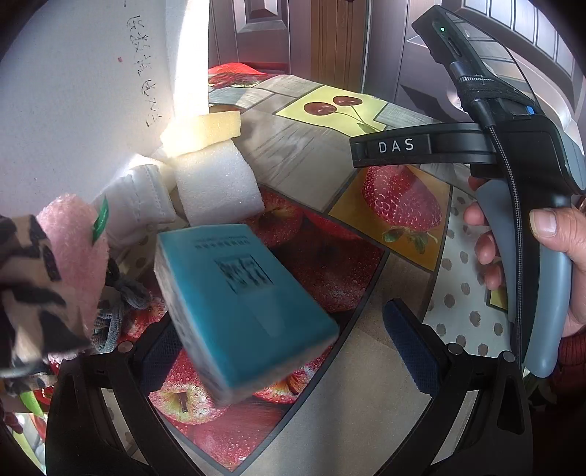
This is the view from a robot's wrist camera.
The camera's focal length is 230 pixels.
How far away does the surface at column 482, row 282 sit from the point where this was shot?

Roughly 11.3 centimetres from the viewpoint.

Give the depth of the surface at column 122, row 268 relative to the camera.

Roughly 12.7 centimetres from the viewpoint.

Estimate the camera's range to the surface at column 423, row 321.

About 10.4 centimetres from the camera.

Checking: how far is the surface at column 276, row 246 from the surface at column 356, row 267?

Estimated: 4.8 centimetres.

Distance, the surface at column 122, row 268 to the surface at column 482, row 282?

Roughly 25.2 centimetres.

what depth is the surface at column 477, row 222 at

10.5 centimetres or so.

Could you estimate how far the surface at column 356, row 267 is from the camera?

I'd estimate 12.6 centimetres.

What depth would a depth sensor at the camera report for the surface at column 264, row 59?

Depth: 54.5 centimetres.

